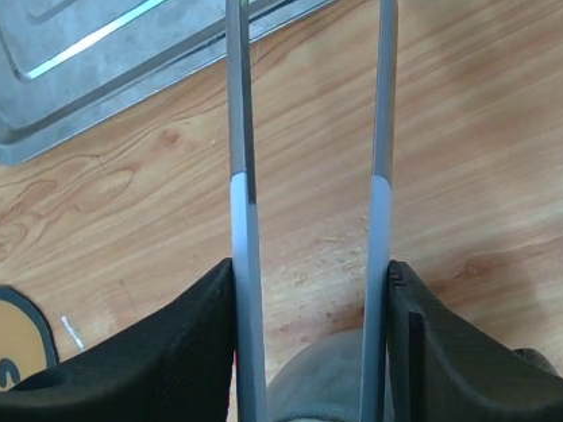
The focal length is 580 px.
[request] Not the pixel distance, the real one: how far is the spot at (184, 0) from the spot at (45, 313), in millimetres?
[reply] approx. 199mm
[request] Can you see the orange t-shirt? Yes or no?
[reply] no
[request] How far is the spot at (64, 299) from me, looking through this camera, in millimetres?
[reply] approx. 347mm
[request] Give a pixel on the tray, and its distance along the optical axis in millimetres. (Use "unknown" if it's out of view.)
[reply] (42, 82), 324mm
